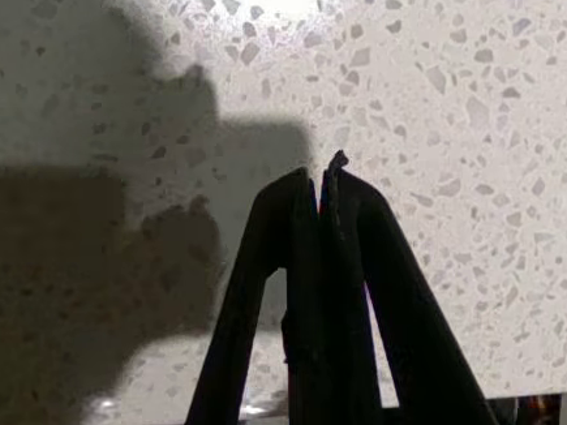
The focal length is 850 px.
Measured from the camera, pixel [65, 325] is 218 millimeters away.
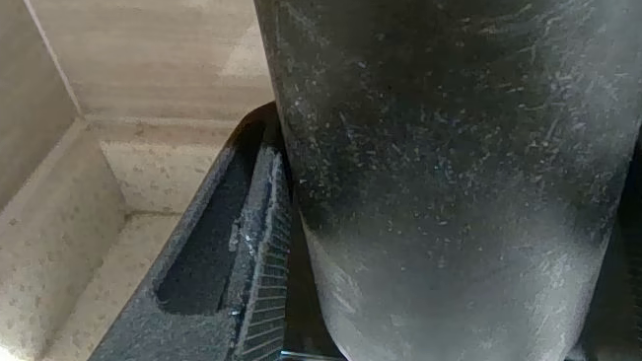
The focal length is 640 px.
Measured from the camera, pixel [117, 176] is 304 millimeters away.
